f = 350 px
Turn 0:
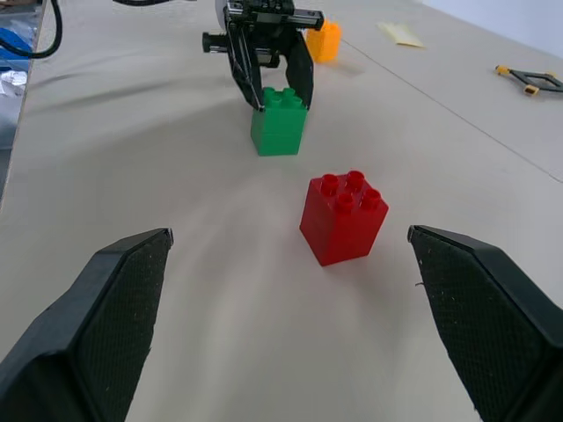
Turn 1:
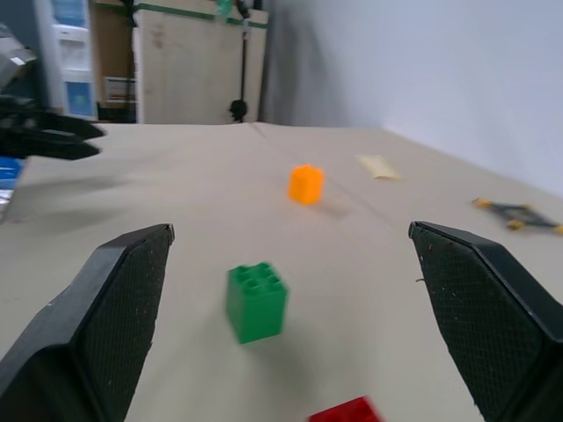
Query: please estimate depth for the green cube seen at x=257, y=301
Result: ~8.5 in
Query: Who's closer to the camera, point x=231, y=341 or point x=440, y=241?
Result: point x=440, y=241
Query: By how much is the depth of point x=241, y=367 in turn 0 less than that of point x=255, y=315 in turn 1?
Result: 2.9 in
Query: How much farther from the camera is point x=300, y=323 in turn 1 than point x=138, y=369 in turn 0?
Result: 6.9 in
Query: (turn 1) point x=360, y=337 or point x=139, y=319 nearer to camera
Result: point x=139, y=319
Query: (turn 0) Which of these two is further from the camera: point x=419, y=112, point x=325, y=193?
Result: point x=419, y=112
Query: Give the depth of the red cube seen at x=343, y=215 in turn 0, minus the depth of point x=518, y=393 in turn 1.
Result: 4.6 in
